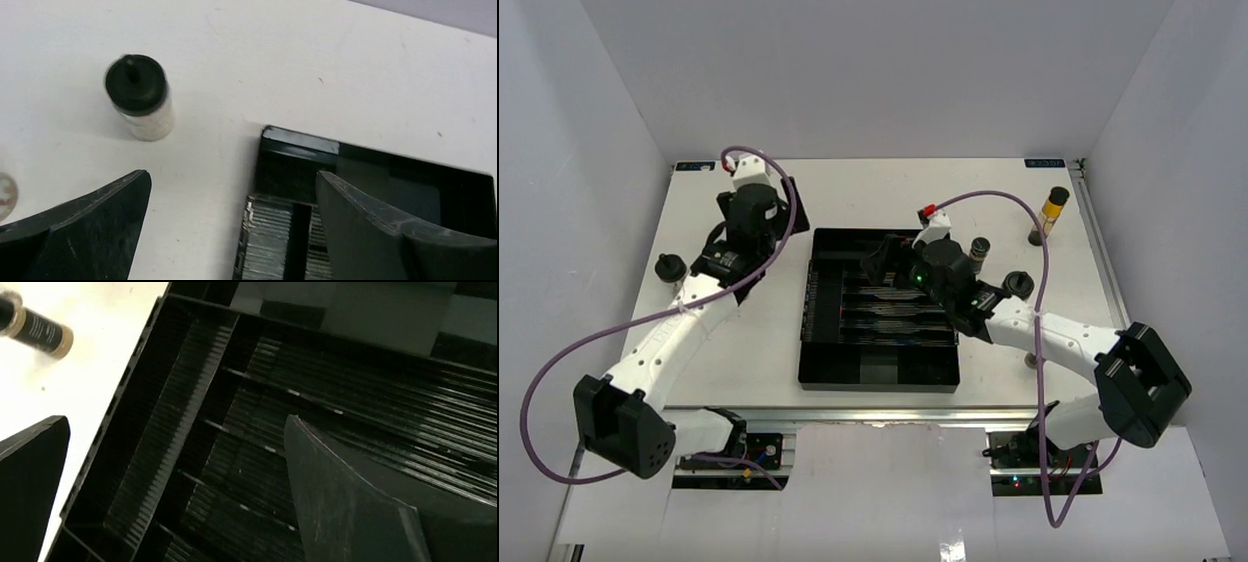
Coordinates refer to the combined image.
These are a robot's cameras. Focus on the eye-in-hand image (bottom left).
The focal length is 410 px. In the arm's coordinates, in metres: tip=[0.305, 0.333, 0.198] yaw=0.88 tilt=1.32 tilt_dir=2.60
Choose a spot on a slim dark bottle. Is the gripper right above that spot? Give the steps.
Slim dark bottle: pixel (27, 324)
Going straight down, the gripper lands at: (309, 488)
Error right in the picture ~ -0.256 m
Error up in the picture ~ 0.173 m
Picture right, in the arm's axes = (cos(yaw), sin(yaw)) = (cos(0.88), sin(0.88)) = (0.637, 0.771)
Picture up, in the arm's axes = (-sin(yaw), cos(yaw)) = (-0.771, 0.637)
Move = error right * picture right + error up * picture up = -0.256 * (0.637, 0.771) + 0.173 * (-0.771, 0.637) = (-0.296, -0.087) m
Goal = tip + move = (0.305, 0.333) + (-0.296, -0.087) = (0.009, 0.246) m
Distance to move = sqrt((-0.296)**2 + (-0.087)**2) = 0.309 m
Lined up (within 0.02 m)? 0.309 >= 0.02, so no
